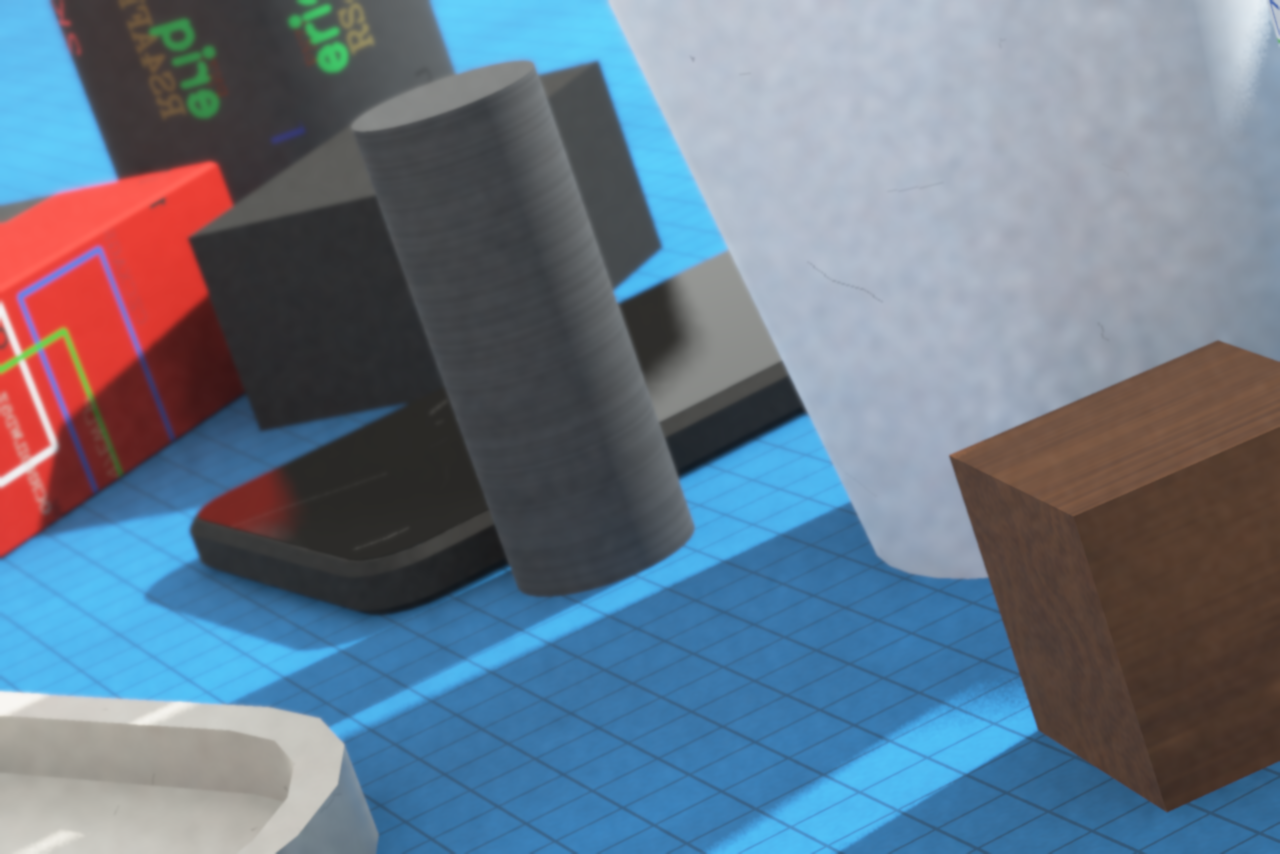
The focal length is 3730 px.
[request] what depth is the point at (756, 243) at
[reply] Approximately 43.6cm.
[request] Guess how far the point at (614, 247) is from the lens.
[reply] The point at (614, 247) sits about 63.4cm away.
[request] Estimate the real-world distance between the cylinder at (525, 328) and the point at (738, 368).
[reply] I get 6.2cm.
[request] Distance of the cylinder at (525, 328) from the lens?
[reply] The cylinder at (525, 328) sits about 47.4cm away.
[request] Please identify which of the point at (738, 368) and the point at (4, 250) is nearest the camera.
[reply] The point at (738, 368) sits closer.
